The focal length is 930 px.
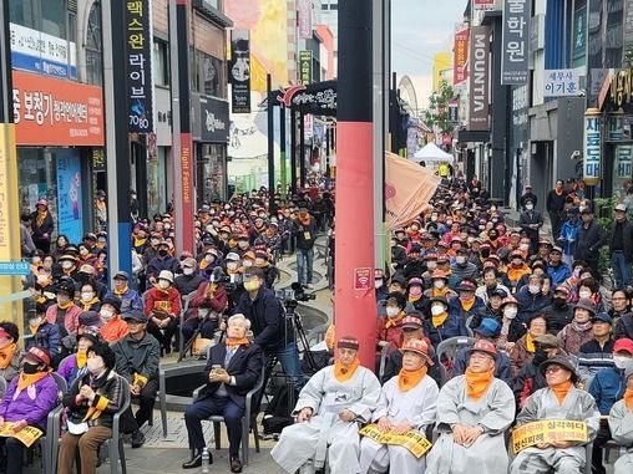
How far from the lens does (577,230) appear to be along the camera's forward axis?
1924 centimetres

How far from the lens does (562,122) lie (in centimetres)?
3226

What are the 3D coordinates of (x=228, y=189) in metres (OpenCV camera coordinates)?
(-4.76, -2.57, 50.39)

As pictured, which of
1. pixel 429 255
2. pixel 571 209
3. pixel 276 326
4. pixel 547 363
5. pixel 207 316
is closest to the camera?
pixel 547 363

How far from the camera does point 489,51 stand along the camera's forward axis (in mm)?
50256

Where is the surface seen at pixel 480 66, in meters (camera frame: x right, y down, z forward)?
(8.75, -9.11, 49.60)

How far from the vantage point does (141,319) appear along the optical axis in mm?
10029

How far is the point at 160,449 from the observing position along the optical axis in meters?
9.62

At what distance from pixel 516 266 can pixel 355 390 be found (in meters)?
7.19

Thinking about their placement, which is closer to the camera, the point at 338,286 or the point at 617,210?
the point at 338,286

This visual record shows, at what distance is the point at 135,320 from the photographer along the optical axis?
32.8 ft

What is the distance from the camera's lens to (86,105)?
2611cm

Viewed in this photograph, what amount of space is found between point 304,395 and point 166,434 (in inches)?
95.6

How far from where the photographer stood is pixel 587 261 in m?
17.7

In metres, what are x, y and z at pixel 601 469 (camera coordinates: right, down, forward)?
(2.50, 2.05, 8.17)

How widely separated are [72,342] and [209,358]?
2.31 metres

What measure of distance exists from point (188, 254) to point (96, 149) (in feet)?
45.6

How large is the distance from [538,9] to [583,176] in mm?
15614

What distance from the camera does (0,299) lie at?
1015 cm

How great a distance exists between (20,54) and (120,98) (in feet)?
28.0

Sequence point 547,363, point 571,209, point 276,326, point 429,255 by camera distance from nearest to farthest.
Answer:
point 547,363 → point 276,326 → point 429,255 → point 571,209

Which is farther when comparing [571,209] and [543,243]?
[571,209]

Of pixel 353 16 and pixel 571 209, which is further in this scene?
pixel 571 209
